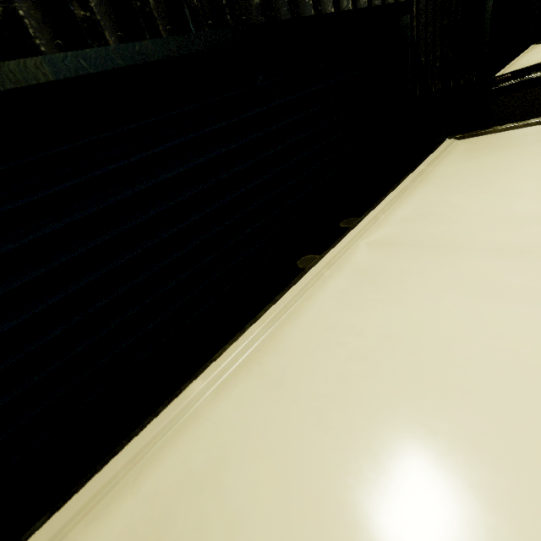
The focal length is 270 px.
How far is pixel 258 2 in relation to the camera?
1.01m

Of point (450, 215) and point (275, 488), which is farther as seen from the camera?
point (450, 215)

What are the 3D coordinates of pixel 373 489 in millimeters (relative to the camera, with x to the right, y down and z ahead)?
(163, 347, 429)

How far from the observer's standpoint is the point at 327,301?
86 centimetres

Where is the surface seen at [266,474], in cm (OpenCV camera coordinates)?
(-1, 38, 50)

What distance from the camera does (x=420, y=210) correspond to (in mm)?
1146

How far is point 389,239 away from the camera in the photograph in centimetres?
104

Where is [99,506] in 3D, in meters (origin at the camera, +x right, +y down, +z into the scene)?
(-0.36, 0.49, 0.56)

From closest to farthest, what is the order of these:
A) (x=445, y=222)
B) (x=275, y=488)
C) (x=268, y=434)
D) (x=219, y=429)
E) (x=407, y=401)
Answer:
(x=275, y=488) < (x=407, y=401) < (x=268, y=434) < (x=219, y=429) < (x=445, y=222)

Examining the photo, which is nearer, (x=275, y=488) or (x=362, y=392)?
(x=275, y=488)

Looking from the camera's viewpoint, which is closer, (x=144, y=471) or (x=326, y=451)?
(x=326, y=451)

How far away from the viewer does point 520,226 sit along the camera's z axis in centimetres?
83

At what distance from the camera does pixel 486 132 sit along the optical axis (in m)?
1.64

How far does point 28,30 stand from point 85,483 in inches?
41.0

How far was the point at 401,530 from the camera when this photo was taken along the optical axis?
1.25 ft

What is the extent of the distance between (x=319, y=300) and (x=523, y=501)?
0.59 m

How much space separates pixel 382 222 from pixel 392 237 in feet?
0.50

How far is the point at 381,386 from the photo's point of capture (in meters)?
0.56

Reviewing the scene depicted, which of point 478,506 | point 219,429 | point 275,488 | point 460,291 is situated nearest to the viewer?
point 478,506

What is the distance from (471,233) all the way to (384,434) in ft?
2.41

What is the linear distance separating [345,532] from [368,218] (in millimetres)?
1078

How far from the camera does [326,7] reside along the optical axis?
125 cm

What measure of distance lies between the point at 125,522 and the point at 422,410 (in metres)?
0.60
